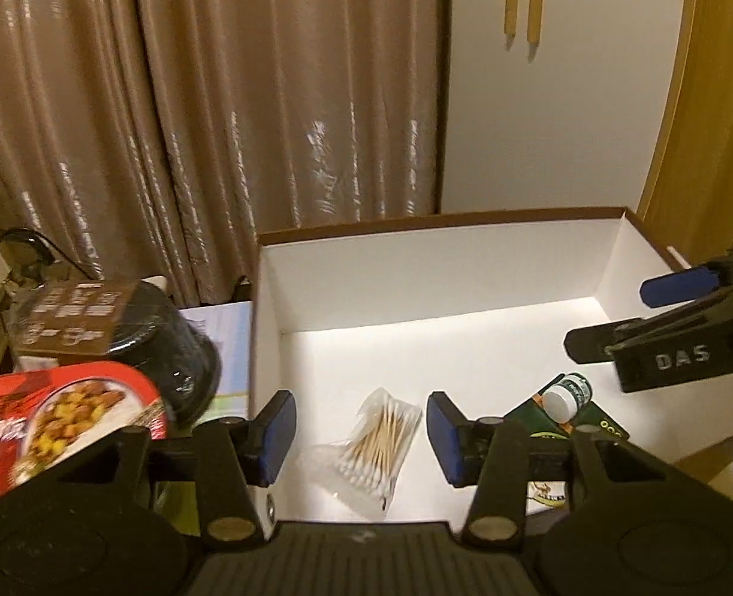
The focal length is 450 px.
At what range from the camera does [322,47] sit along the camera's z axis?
1.050 metres

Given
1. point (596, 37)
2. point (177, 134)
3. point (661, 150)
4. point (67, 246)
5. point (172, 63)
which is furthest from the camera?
point (67, 246)

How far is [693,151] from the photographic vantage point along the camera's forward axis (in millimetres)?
469

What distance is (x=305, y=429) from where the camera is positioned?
345 millimetres

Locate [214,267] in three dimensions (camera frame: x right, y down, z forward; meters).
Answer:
(-0.499, -0.101, 1.412)

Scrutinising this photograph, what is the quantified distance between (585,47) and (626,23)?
0.107 m

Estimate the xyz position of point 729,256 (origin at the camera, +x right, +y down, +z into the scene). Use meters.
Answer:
(0.203, -0.022, 0.188)

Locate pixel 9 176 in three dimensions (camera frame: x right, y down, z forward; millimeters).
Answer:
(-1082, -364, 995)

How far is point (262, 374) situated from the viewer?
272mm

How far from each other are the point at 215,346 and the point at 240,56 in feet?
3.108

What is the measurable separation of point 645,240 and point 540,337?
0.452ft

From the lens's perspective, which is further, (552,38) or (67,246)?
(67,246)

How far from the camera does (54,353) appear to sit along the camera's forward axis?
0.923ft

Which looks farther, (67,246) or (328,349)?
(67,246)

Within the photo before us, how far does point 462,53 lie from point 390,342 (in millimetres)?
909

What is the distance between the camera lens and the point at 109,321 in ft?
1.000

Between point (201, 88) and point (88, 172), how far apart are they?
1.367ft

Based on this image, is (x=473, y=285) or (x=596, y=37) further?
(x=596, y=37)

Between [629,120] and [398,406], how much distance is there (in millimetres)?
510

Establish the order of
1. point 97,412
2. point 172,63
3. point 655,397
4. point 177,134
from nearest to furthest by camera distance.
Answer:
point 97,412 < point 655,397 < point 172,63 < point 177,134

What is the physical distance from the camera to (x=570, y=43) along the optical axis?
586mm

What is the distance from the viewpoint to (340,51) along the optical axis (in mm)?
1058

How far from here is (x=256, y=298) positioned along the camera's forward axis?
0.300 meters
